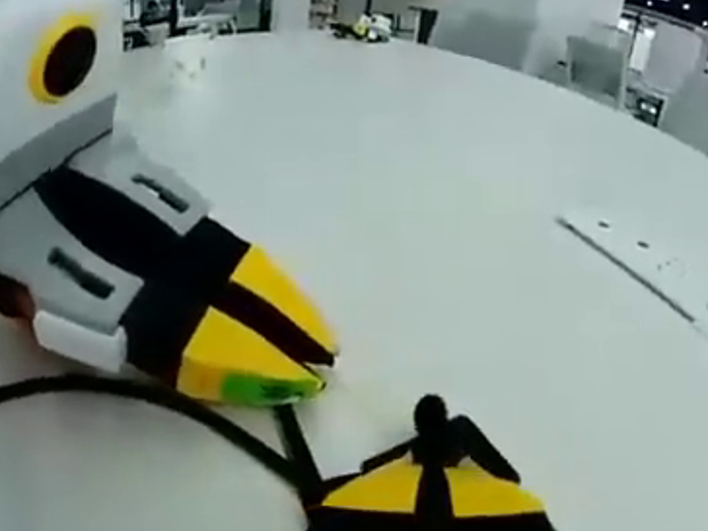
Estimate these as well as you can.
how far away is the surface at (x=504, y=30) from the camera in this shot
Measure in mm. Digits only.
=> 2288
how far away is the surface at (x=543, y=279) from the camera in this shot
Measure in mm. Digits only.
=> 214
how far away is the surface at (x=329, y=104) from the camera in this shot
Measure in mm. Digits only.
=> 496
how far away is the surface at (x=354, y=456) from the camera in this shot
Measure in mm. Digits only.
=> 129
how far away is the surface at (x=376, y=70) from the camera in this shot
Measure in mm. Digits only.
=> 737
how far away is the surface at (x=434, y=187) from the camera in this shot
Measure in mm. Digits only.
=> 301
